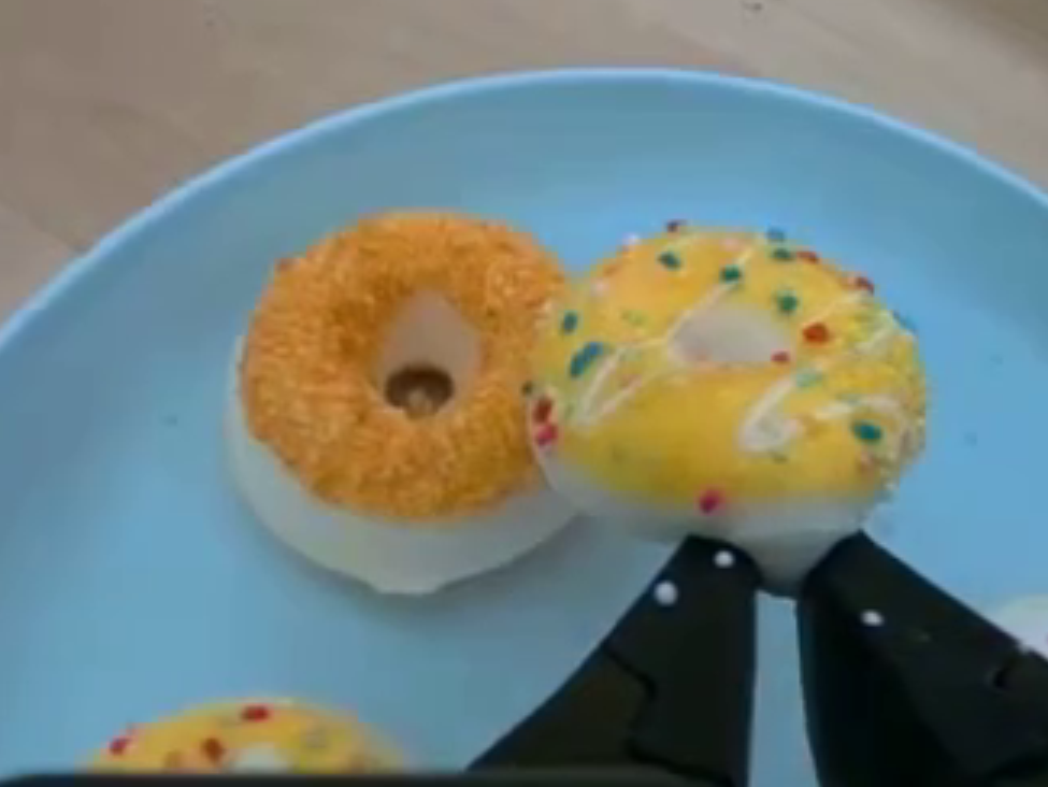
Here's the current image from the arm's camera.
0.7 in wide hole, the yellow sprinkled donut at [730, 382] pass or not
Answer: no
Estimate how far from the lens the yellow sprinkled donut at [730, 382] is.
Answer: 3.9 in
